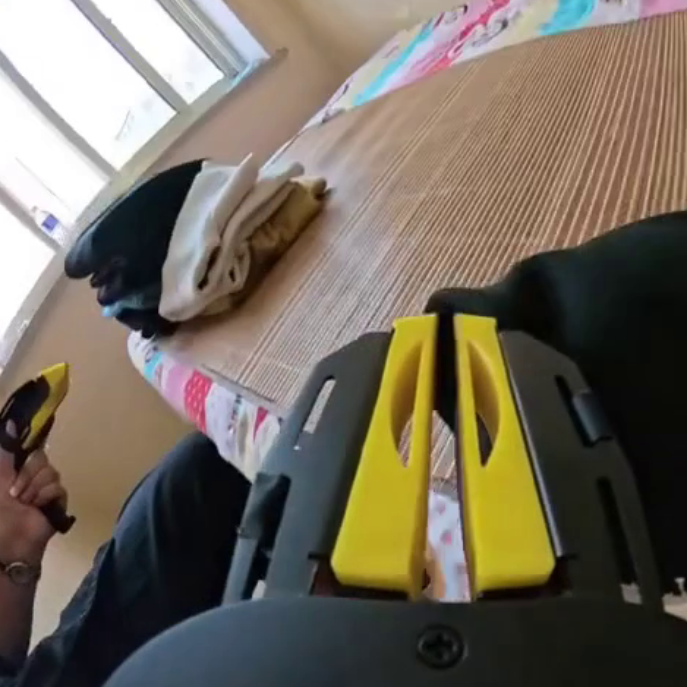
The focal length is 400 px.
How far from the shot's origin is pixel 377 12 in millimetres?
1566

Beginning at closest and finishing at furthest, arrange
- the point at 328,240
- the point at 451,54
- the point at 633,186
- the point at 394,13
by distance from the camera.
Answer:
the point at 633,186 → the point at 328,240 → the point at 451,54 → the point at 394,13

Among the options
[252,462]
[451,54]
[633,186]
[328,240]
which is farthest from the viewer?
[451,54]

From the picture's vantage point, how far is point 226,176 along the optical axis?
776 mm

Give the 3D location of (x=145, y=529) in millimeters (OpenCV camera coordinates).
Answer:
(-295, 262, 533)

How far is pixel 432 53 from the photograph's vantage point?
1060 mm

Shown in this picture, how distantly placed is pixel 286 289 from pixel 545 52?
66.4cm

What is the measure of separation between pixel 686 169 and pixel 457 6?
1681 mm

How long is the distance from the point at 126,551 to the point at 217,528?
0.144 m

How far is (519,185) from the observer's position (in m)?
0.413

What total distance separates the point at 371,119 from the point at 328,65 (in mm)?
1327

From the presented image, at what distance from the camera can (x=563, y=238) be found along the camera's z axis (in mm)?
320

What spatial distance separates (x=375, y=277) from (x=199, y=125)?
5.376 feet

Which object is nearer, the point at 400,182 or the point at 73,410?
the point at 400,182

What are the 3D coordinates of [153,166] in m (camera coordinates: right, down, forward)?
(-0.846, -0.732, 1.593)

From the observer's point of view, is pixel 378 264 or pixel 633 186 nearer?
pixel 633 186

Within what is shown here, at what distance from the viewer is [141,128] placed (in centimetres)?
170.1

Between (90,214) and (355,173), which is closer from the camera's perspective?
(355,173)

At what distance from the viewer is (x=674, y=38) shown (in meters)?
0.379

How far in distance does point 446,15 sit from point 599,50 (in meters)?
1.234

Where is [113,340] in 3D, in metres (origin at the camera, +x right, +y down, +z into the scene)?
(-1.020, -0.006, 1.690)

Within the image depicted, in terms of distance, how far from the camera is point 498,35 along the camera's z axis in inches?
32.25

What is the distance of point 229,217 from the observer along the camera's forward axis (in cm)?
70.9
